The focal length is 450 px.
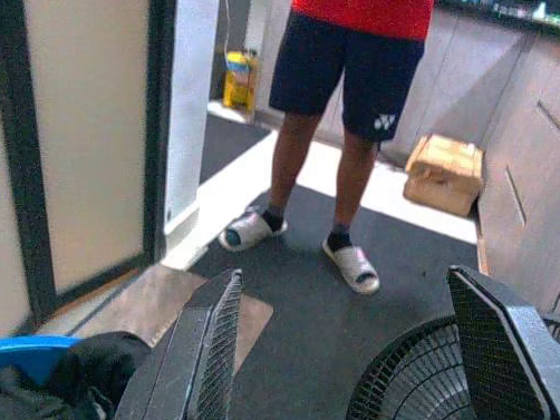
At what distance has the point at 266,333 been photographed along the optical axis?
1.071m

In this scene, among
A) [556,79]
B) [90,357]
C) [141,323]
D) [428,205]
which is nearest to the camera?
[90,357]

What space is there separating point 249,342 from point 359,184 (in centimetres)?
52.6

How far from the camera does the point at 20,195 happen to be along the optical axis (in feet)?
2.598

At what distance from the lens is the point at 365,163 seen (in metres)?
1.215

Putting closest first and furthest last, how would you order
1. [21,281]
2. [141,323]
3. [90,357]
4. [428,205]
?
[90,357], [21,281], [141,323], [428,205]

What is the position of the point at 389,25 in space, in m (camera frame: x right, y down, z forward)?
(0.243, -0.409, 0.999)

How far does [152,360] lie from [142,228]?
42.64 inches

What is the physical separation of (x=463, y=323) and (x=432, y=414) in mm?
383

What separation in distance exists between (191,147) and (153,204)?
0.614 ft

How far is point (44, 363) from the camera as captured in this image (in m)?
0.383

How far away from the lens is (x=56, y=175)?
840 millimetres

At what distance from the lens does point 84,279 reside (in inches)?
39.09

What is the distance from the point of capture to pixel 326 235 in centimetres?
145.5

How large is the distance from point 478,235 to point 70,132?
1346 millimetres

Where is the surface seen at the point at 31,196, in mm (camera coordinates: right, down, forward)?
(-436, -23, 811)

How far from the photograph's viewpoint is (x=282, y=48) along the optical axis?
111.5 centimetres

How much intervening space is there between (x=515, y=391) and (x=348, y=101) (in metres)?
1.095

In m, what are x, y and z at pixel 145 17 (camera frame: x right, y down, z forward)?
(-0.261, -0.376, 0.902)

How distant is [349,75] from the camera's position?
1.084 metres

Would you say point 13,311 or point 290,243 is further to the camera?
point 290,243

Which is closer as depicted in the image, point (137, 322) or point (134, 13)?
point (134, 13)
